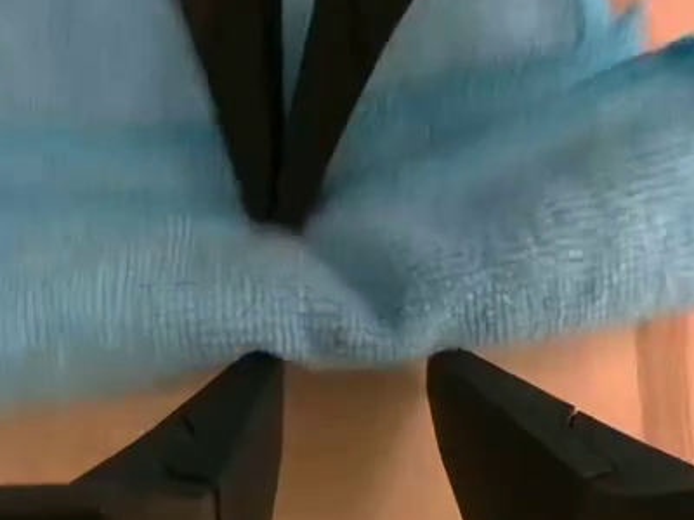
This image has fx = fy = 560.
Q1. Looking at this photo, what's the depth of pixel column 117, row 174? (in inches) Answer in JSON.
A1. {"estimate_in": 4.9}

Q2. Which is the more distant of pixel column 644, row 14 and pixel column 306, row 160? Answer in JSON.
A2. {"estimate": "pixel column 644, row 14"}

Q3. Estimate how far from the lens pixel column 28, row 179 is. (in inches) Answer in JSON.
A3. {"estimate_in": 4.8}

Q4. How far is pixel column 117, row 174 located from pixel column 28, row 179? (in inches) Answer in JSON.
A4. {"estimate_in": 0.8}

Q5. Where along the depth axis is pixel column 356, row 491, counting from the camera? (in inches) Answer in JSON.
A5. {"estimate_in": 4.3}

Q6. depth from camera for pixel column 294, row 238
(in inches) Answer in JSON.
A6. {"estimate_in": 4.9}

Q7. how far apart pixel column 361, row 328 and pixel column 356, row 491
(in inches) Answer in JSON.
A7. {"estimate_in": 1.3}

